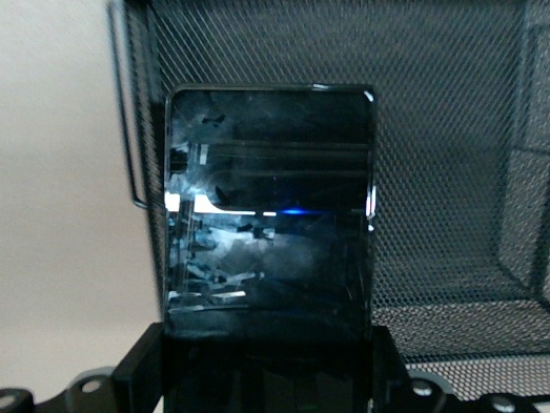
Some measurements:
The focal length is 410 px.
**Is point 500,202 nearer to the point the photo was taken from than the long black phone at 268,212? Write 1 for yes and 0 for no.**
0

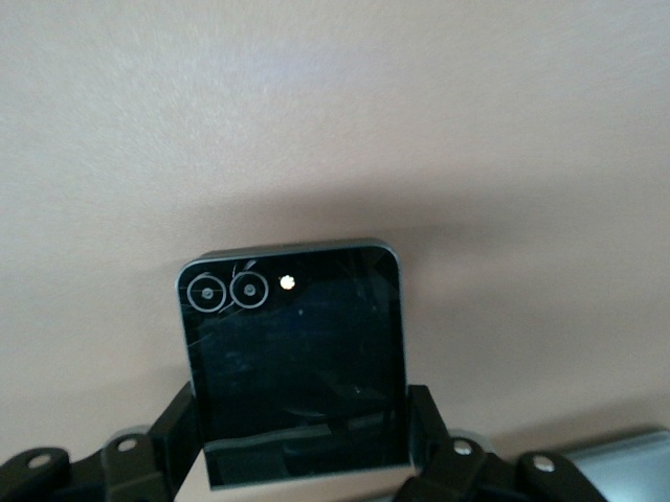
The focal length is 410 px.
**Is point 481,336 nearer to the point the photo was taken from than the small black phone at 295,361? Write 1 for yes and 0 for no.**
0

